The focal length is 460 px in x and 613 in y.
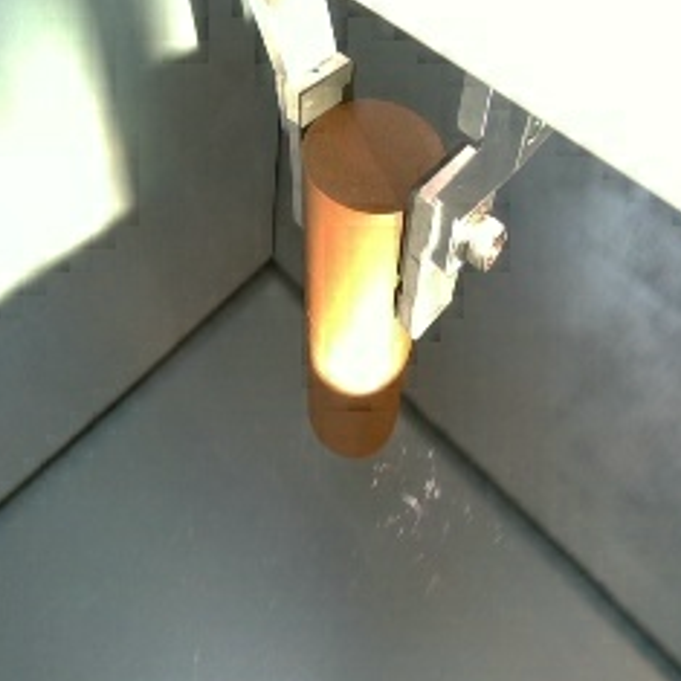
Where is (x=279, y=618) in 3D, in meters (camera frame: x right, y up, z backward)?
(-0.034, -0.116, -0.249)

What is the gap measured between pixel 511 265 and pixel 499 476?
0.326 feet

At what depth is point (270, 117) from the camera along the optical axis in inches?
13.55

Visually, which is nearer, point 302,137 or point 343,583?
point 302,137

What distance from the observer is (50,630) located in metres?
0.240

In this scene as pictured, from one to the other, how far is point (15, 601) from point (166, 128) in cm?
22.4

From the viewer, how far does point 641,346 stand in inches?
9.79

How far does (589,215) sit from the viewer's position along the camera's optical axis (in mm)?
258

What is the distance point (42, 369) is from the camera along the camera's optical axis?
0.265 metres

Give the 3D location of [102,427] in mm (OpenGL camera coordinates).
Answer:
(-156, -43, -296)

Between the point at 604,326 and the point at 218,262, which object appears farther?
the point at 218,262

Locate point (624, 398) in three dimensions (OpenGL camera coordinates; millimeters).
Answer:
(159, -24, -252)

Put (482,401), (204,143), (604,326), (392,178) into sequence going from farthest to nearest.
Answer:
(204,143), (482,401), (604,326), (392,178)

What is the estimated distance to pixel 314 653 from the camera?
242 mm

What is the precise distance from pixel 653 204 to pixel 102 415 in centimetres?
34.4

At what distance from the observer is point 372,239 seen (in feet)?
0.399

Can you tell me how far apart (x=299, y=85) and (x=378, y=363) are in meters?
0.070

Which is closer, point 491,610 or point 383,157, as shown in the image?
point 383,157

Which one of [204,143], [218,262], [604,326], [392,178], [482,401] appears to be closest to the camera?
[392,178]

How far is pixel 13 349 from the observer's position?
251mm

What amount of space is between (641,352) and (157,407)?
297 millimetres

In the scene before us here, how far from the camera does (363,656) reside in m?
0.243

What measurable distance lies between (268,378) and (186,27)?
178 millimetres
